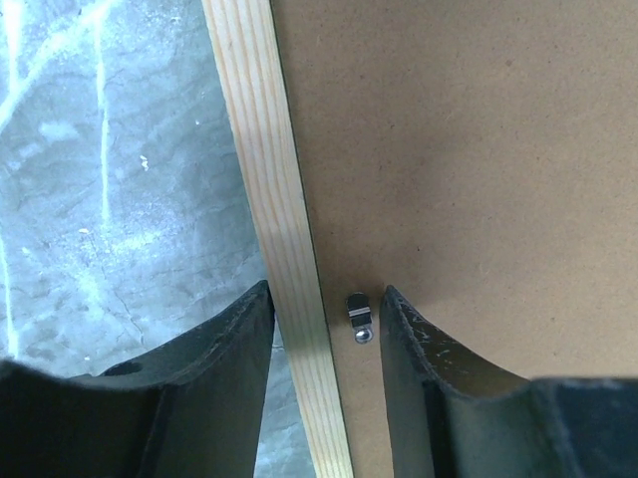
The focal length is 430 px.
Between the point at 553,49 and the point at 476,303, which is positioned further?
the point at 476,303

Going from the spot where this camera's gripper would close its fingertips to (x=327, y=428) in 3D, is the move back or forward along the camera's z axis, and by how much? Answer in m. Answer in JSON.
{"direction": "forward", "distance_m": 0.019}

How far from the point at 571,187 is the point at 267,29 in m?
0.11

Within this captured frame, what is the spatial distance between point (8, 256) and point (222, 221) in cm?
6.5

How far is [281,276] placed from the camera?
0.447ft

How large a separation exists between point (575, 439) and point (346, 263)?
119 mm

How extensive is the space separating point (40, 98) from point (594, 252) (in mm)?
189

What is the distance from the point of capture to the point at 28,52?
115mm

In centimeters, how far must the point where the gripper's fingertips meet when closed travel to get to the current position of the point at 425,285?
3.6

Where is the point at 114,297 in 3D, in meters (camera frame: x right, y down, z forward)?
(-0.069, 0.020, 0.148)

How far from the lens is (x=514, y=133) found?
135mm

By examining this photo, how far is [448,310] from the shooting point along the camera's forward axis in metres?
0.16

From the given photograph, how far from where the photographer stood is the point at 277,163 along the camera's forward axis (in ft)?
0.40

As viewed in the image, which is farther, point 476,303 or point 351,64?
point 476,303

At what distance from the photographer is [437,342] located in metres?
0.10

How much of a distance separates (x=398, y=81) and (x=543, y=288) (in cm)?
9.8

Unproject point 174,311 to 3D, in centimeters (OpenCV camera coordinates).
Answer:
(-5.0, 2.5, 15.4)

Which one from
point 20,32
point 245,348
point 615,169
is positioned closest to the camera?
point 245,348

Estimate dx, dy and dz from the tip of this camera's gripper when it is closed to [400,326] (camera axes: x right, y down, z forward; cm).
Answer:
(1.9, 0.6, -3.2)

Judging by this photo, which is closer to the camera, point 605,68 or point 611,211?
point 605,68

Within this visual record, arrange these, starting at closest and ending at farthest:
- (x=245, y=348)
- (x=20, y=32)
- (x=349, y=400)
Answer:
(x=245, y=348) < (x=20, y=32) < (x=349, y=400)

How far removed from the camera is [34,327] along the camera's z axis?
149 millimetres

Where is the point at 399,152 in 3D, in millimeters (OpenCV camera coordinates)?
(25, -27, 134)

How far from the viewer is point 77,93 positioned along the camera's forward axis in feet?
0.40

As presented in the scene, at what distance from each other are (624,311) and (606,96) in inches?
3.62

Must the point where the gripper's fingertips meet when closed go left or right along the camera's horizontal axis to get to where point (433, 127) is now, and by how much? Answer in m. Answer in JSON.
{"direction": "right", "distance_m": 0.032}

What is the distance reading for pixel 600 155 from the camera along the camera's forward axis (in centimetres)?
14.0
